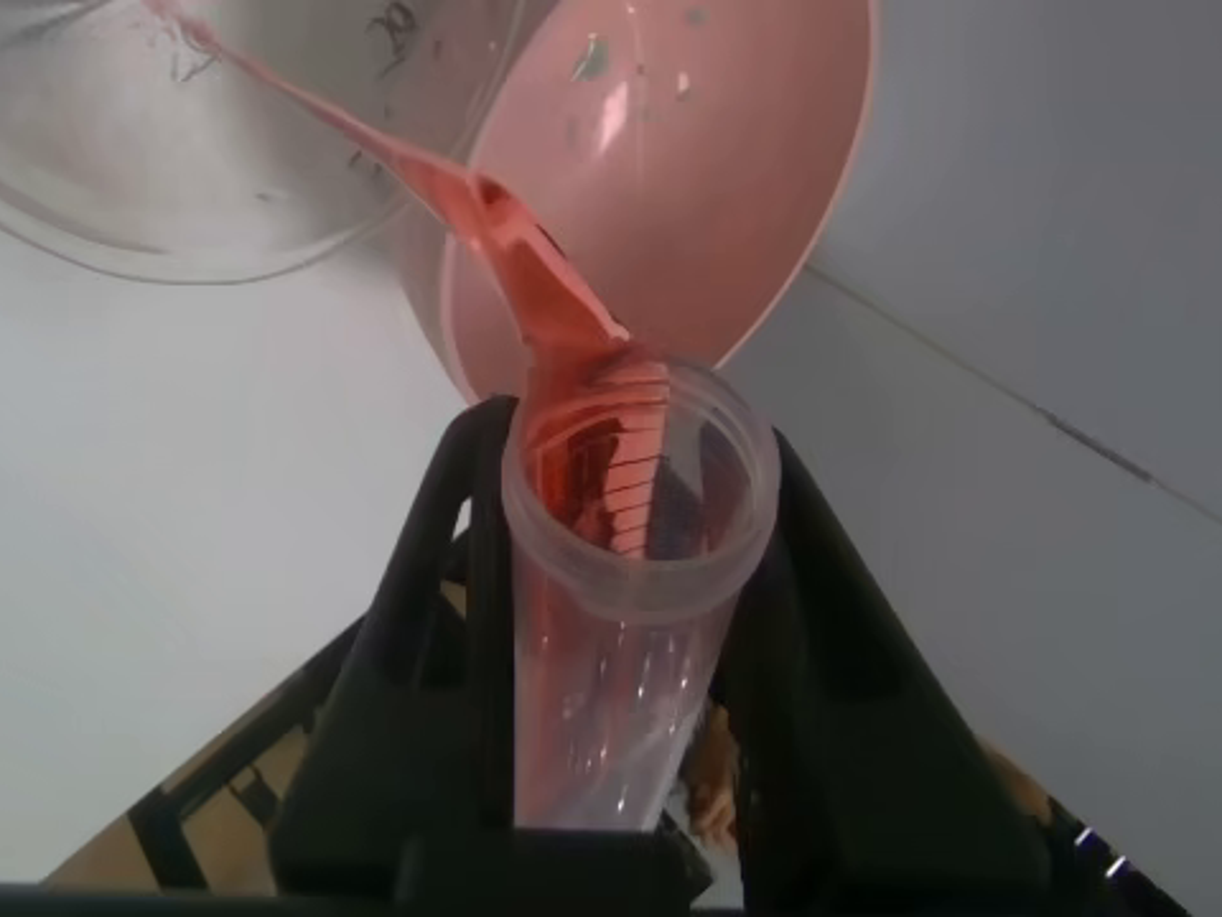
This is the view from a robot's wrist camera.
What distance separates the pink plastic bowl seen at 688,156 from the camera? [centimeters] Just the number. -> 27.6
